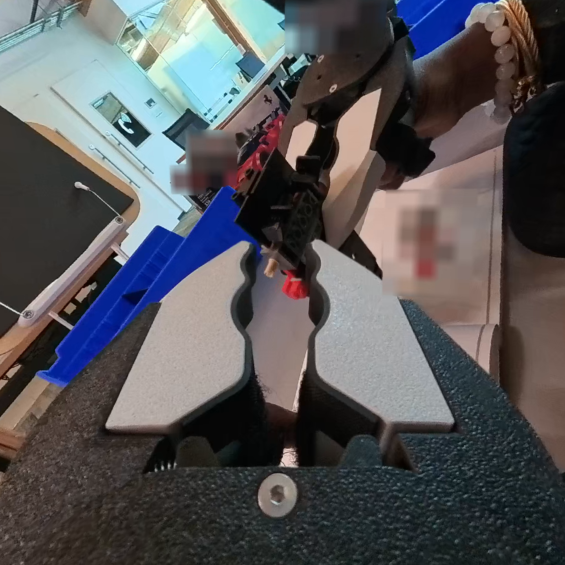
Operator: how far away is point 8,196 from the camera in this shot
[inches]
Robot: 18.9in.
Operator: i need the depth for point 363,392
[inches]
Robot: Roughly 2.8in.
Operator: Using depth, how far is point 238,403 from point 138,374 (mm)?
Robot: Around 24mm, point to point.
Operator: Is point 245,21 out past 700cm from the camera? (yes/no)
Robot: no
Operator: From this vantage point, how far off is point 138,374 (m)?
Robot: Approximately 0.075m.
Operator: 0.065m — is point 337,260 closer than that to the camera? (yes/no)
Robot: no
